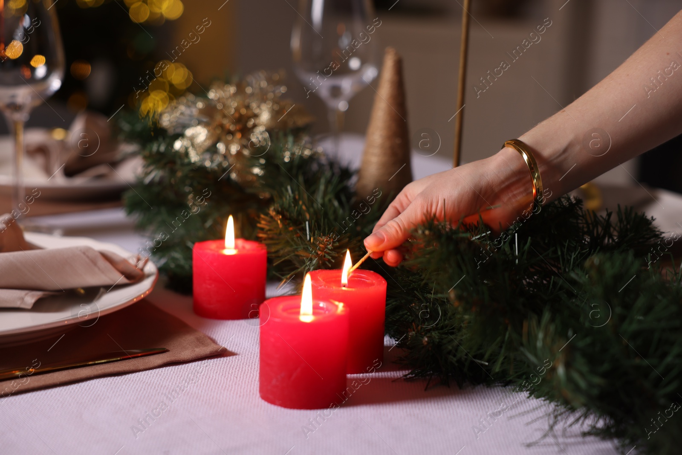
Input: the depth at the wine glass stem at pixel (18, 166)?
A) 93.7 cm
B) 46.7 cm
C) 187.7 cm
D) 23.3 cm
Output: A)
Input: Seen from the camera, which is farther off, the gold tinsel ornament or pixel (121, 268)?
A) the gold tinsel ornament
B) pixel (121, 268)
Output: A)
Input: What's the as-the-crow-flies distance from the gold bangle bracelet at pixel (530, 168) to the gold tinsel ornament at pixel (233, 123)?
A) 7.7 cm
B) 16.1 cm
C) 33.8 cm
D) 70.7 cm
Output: C)
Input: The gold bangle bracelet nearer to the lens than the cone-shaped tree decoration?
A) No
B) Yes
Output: B)
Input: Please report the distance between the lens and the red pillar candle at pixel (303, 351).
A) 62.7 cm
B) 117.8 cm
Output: A)
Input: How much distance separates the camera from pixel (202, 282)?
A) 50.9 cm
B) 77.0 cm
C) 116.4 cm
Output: B)
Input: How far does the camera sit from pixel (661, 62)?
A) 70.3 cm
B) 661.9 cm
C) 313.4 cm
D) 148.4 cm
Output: A)
